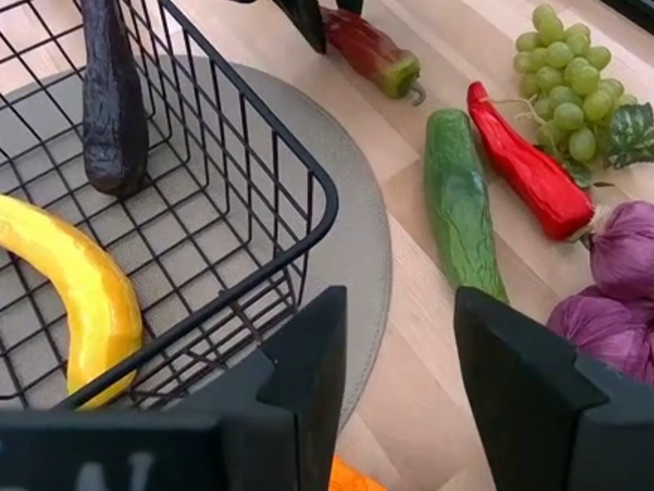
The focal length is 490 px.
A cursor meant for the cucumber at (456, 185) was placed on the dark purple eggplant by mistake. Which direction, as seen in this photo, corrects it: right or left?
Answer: right
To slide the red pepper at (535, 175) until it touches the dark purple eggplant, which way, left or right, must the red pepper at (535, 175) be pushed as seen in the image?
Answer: left
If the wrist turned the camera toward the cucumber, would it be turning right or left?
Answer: right
